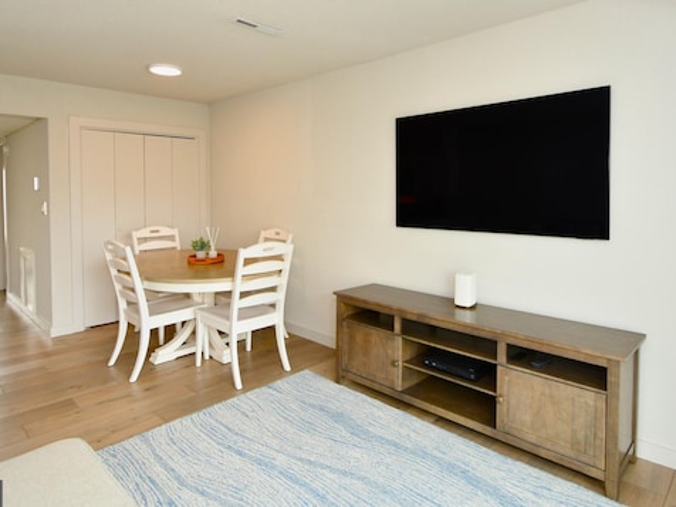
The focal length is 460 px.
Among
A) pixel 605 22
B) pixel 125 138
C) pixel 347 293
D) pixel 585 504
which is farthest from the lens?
pixel 125 138

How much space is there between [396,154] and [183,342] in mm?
2313

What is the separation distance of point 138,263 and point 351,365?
1.90m

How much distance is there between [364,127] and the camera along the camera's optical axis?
356 centimetres

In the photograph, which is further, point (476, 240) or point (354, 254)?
point (354, 254)

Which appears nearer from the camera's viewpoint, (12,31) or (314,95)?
(12,31)

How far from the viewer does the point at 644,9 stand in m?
2.10

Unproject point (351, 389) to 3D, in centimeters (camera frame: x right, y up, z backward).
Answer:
(10, -92, -313)

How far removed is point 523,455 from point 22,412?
290 cm

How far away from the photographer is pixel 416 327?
2924mm

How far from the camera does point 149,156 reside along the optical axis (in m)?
5.00

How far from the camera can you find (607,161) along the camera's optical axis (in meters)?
2.25

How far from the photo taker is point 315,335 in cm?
413

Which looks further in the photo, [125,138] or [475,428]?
[125,138]

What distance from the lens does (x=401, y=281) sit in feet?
11.0

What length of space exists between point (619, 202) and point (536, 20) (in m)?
1.12

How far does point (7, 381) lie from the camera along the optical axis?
3.44 metres

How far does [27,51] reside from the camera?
11.3 feet

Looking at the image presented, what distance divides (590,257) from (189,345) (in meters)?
3.08

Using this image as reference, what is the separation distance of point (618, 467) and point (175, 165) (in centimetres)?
476

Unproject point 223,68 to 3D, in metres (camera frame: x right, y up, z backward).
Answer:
(-0.90, 1.47, -3.78)

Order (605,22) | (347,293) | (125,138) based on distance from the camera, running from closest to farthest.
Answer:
(605,22) < (347,293) < (125,138)

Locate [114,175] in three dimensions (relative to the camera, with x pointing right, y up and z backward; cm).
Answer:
(-220, 77, -479)
